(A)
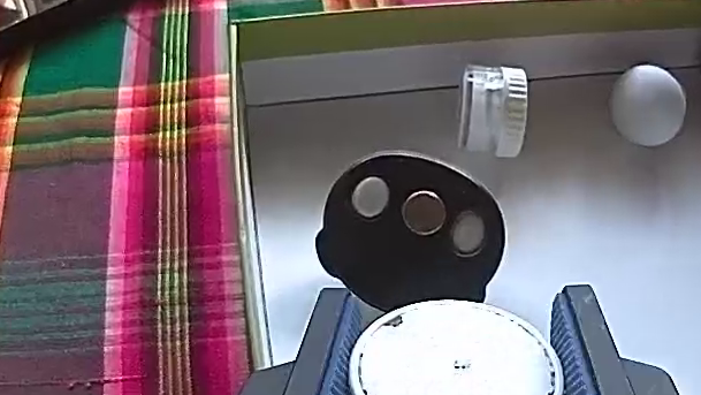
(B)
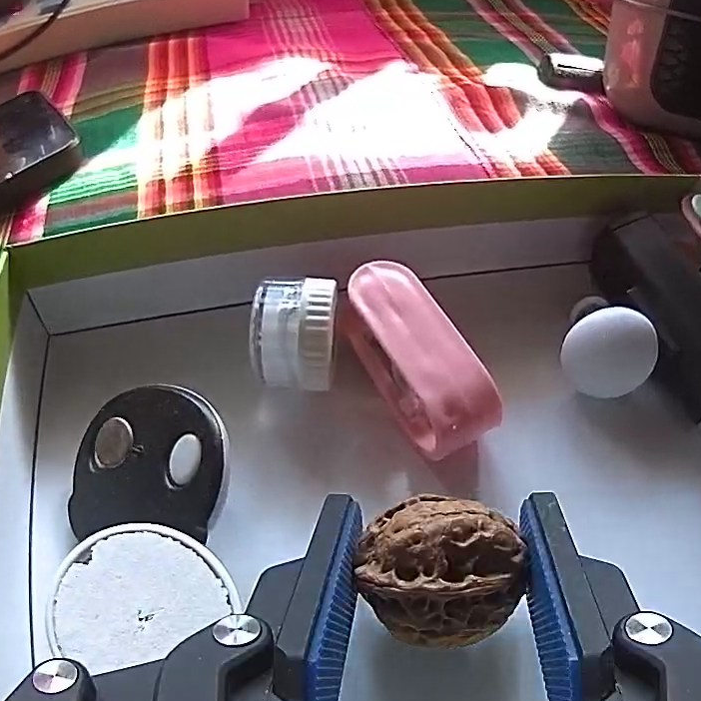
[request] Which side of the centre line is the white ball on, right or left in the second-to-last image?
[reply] right
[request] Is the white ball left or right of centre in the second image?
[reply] right
